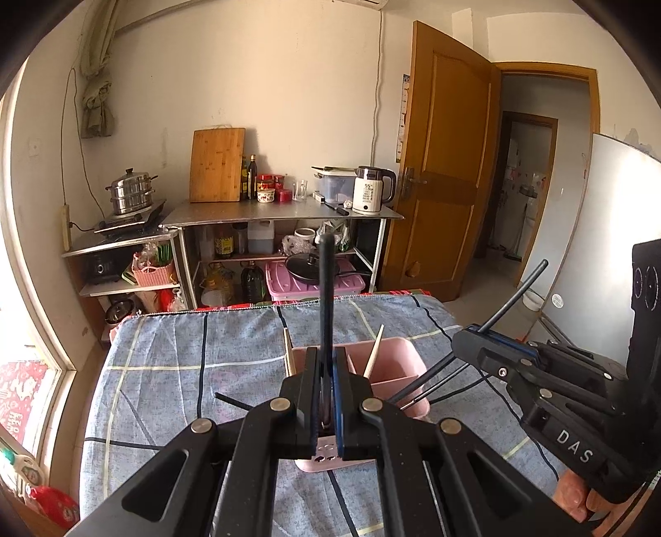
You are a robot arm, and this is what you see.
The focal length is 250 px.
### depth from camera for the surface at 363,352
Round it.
About 1 foot

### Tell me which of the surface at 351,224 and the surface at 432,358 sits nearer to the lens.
The surface at 432,358

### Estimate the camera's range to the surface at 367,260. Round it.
About 5 feet

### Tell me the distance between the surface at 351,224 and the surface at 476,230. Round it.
About 3 feet

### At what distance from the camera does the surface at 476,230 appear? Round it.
About 5 feet

